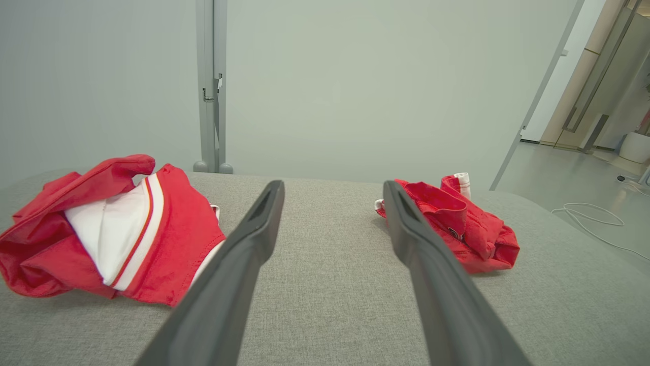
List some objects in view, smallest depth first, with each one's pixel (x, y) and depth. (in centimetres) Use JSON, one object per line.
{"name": "red and white garment", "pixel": [97, 231], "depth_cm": 19.2}
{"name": "red cloth", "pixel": [481, 241], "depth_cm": 26.2}

